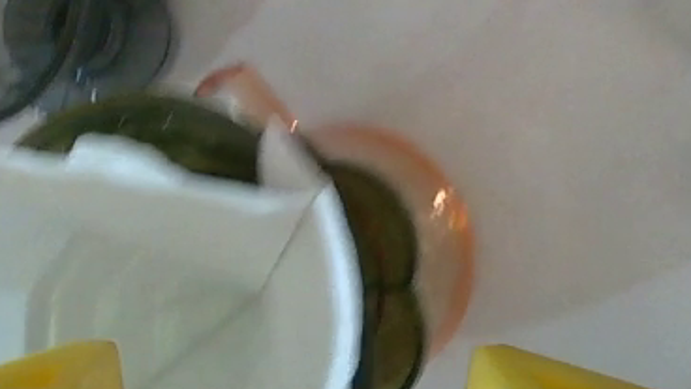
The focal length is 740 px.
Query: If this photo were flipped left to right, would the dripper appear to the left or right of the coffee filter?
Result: left
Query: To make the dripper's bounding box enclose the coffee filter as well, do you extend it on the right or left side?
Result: left
